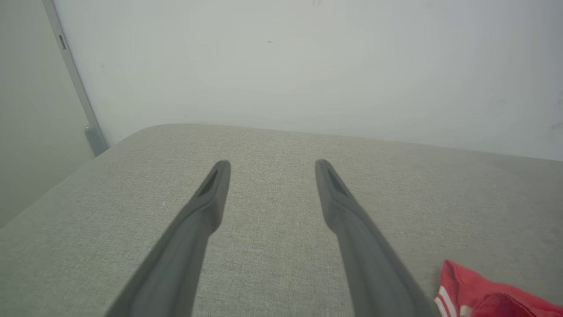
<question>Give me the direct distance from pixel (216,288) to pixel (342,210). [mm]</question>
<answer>about 171 mm</answer>
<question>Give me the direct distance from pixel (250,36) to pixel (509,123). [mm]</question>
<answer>about 773 mm</answer>
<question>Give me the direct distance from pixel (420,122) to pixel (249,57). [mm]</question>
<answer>about 526 mm</answer>
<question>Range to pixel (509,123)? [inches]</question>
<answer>about 23.1 in</answer>
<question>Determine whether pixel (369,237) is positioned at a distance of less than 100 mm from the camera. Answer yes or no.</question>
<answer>yes</answer>
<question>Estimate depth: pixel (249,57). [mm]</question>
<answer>about 592 mm</answer>
